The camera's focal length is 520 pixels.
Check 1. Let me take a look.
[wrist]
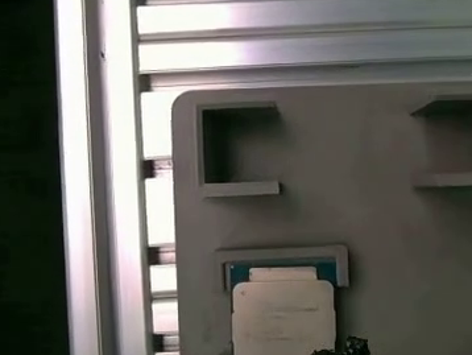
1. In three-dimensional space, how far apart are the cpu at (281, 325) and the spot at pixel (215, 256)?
About 0.040 meters
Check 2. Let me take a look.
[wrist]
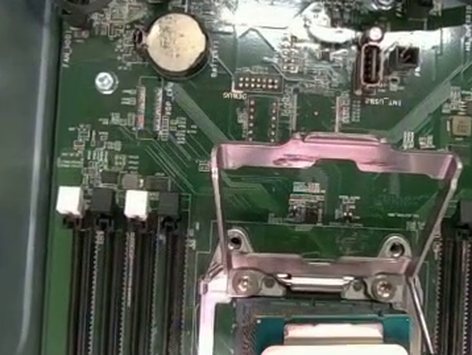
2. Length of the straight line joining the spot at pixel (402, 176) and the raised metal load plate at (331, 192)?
About 0.026 meters
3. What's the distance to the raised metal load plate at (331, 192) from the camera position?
About 0.179 meters
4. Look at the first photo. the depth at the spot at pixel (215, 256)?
About 0.227 meters
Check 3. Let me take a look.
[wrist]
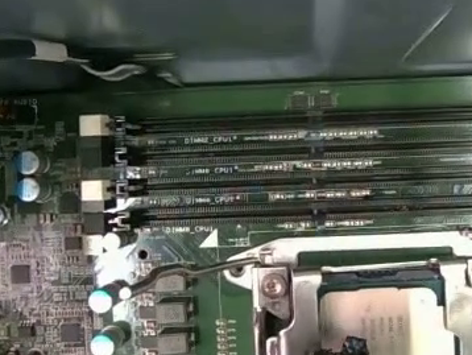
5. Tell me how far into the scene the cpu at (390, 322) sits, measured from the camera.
About 0.167 meters
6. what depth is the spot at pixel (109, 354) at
About 0.180 meters
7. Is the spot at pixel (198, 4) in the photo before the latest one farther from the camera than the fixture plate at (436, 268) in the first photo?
No
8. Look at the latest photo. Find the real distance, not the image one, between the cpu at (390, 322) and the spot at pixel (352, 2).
About 0.107 meters
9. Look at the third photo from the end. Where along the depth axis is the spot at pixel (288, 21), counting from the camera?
About 0.243 meters
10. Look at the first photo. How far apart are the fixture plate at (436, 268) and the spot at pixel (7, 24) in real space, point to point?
About 1.115 meters
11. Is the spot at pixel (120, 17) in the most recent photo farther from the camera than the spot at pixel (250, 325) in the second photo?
No
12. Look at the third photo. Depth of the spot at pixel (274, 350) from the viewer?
About 0.170 meters
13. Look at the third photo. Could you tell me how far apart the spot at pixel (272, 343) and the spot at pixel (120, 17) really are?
About 0.109 meters
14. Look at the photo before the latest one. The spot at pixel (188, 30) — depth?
About 0.178 meters
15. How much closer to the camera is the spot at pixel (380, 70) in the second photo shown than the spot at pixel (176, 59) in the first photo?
0.083 meters
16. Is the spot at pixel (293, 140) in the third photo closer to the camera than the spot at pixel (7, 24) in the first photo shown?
Yes
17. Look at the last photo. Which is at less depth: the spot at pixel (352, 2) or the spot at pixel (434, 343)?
The spot at pixel (352, 2)
